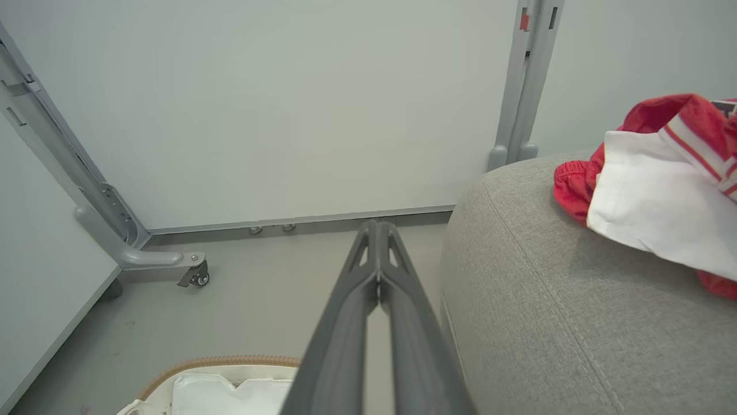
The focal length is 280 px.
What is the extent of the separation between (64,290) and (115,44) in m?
0.488

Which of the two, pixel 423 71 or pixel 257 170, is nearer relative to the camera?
pixel 423 71

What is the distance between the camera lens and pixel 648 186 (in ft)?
0.640

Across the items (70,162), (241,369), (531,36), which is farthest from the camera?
(70,162)

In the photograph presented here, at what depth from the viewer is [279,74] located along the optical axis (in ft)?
1.760

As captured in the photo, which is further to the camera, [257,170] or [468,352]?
[257,170]

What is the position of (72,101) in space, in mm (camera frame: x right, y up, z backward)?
(-617, 222, -557)

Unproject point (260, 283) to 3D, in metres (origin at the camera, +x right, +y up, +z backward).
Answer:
(-0.259, -0.184, -0.683)

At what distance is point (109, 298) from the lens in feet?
2.243

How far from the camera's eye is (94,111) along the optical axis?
57.2 centimetres

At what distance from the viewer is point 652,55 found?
19.94 inches

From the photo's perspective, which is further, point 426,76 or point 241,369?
point 426,76

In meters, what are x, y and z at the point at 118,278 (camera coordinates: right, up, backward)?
(-0.681, -0.193, -0.749)

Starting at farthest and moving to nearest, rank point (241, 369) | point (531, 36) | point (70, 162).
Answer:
point (70, 162) > point (531, 36) > point (241, 369)

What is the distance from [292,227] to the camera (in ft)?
2.746

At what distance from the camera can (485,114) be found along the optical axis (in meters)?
0.585

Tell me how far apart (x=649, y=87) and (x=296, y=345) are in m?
0.875

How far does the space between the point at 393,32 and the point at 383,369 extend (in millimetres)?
598

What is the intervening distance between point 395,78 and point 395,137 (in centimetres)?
12.0

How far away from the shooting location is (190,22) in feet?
1.576

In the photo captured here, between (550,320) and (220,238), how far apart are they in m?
0.849

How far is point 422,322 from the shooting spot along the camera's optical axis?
2.51 inches

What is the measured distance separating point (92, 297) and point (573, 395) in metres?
0.845
